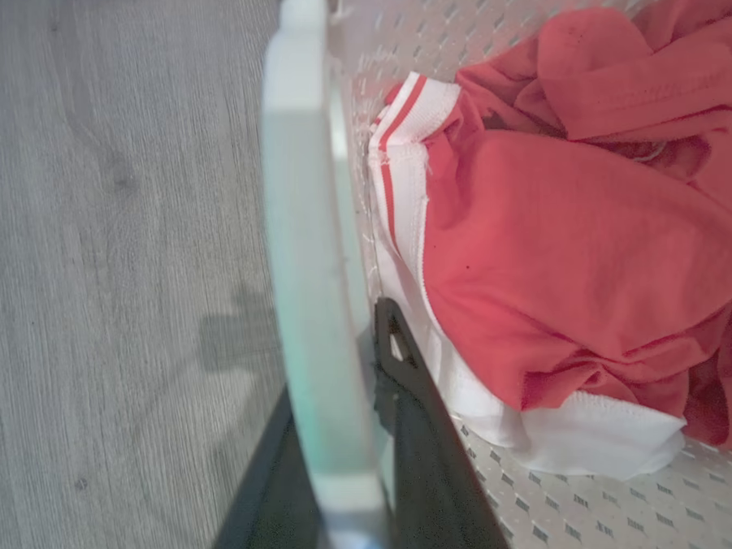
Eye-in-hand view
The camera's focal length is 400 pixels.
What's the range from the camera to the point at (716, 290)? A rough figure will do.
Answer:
6 inches
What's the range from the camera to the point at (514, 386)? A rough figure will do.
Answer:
7 inches
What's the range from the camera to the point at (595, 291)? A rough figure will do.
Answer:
6 inches
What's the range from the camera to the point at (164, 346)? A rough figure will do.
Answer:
13 inches
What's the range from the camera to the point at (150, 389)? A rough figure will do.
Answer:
13 inches
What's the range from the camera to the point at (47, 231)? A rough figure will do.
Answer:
13 inches
